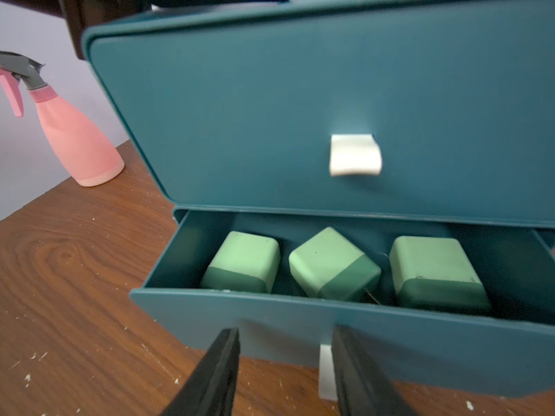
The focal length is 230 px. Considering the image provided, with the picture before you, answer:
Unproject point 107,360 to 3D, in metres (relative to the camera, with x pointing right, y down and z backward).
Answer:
(-0.166, 0.138, -0.221)

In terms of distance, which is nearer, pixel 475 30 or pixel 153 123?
pixel 475 30

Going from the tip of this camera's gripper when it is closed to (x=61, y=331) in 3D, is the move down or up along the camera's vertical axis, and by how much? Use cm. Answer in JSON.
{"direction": "down", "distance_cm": 7.3}

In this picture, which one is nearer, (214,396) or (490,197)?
(214,396)

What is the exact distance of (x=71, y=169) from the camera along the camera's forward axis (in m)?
0.41

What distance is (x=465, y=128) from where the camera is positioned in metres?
0.08

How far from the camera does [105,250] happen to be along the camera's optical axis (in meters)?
0.32

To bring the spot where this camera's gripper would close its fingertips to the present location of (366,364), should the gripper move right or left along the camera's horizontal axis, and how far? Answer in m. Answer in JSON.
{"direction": "right", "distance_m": 0.024}

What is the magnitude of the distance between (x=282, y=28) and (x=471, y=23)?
5.2cm

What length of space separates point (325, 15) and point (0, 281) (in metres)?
0.47

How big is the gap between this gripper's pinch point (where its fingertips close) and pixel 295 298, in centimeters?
2.1

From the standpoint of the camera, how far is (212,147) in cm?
9.9

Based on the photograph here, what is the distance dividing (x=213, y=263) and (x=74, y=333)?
0.22 m

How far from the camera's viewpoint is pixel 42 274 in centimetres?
30.1

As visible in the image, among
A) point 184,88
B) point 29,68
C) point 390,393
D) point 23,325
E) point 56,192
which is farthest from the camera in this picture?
point 56,192

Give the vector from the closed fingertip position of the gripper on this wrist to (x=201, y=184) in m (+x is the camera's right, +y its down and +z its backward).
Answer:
(-0.040, -0.062, -0.019)

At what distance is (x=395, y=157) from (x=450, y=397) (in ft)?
0.66

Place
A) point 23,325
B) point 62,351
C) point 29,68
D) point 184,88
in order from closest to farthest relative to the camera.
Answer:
point 184,88 → point 62,351 → point 23,325 → point 29,68

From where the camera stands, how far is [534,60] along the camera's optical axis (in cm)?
6.9

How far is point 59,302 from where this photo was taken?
27.0cm

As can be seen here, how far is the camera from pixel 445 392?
0.610 feet

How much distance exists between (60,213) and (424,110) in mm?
520

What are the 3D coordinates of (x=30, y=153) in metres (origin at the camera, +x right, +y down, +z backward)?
(-0.454, -0.093, -0.418)

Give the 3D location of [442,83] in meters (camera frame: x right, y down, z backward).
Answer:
(0.052, -0.037, -0.075)

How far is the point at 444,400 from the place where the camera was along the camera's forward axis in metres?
0.18

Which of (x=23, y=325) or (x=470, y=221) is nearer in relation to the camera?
(x=470, y=221)

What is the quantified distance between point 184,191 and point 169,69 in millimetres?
53
